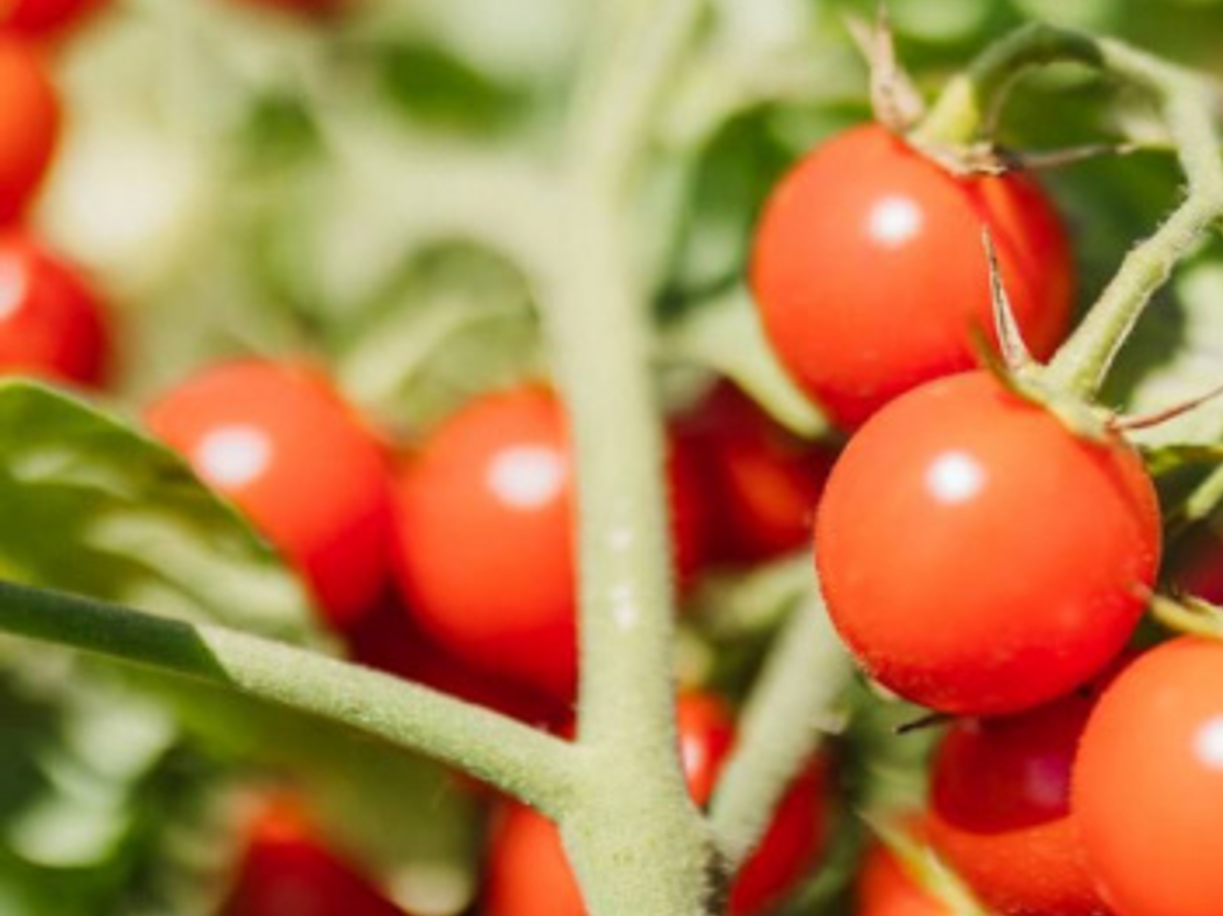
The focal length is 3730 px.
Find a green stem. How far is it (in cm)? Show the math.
Position in the image: (778, 726)
Edge pixels: (726, 868), (820, 597)
Size in the image = √((820 − 726)² + (868 − 597)²) = 287 px
Actual size ≈ 2.6 cm
Depth = focal length × actual size ÷ size in the image = 3730 × 2.6 ÷ 287 = 33.8 cm
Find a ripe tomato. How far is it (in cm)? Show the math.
Position in the image: (984, 548)
Edge pixels: (824, 499), (1141, 597)
Size in the image = √((1141 − 824)² + (597 − 499)²) = 332 px
Actual size ≈ 2.6 cm
Depth = focal length × actual size ÷ size in the image = 3730 × 2.6 ÷ 332 = 29.2 cm
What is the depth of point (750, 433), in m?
0.373
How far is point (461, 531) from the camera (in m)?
0.362
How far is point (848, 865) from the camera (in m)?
0.362
